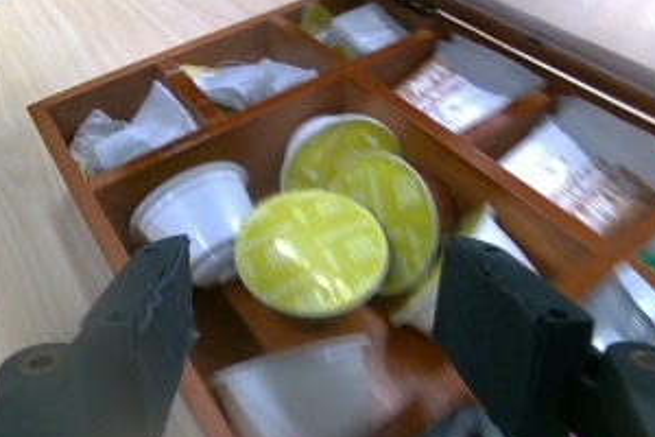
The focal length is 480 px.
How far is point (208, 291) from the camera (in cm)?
19.9
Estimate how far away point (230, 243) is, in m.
0.174
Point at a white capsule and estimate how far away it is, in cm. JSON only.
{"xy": [195, 210], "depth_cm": 17.2}
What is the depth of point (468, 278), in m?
0.082
